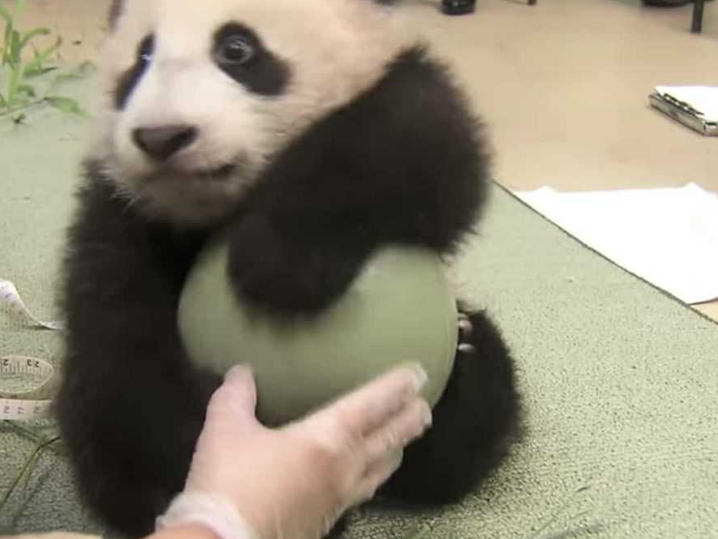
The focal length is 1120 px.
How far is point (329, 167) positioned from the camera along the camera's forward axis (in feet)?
2.66

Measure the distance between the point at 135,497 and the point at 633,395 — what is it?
589mm

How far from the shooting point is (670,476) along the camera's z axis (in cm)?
108

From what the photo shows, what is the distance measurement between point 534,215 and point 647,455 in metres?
0.75

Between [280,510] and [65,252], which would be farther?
[65,252]

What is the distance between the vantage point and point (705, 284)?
1550 millimetres

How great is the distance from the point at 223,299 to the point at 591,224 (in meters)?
1.06

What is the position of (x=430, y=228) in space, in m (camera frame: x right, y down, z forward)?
(0.05, -0.03, 0.85)

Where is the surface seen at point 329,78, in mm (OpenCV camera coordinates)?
(-24, -150, 877)

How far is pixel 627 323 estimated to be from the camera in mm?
1416

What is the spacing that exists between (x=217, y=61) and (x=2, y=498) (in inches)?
18.0

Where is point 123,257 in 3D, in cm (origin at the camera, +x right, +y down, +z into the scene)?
(-19, -1, 89)

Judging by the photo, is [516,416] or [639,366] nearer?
[516,416]

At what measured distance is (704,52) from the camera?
3048 mm

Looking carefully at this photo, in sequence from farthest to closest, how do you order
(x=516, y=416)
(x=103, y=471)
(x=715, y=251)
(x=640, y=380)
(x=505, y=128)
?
(x=505, y=128) → (x=715, y=251) → (x=640, y=380) → (x=516, y=416) → (x=103, y=471)

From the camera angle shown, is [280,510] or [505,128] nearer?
[280,510]

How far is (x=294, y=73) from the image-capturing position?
863 mm

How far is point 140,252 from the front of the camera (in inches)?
35.0

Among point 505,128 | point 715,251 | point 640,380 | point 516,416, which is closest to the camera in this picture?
point 516,416

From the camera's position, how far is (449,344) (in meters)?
0.89

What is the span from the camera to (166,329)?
0.87 metres

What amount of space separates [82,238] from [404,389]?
0.31m

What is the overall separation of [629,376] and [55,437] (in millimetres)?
631
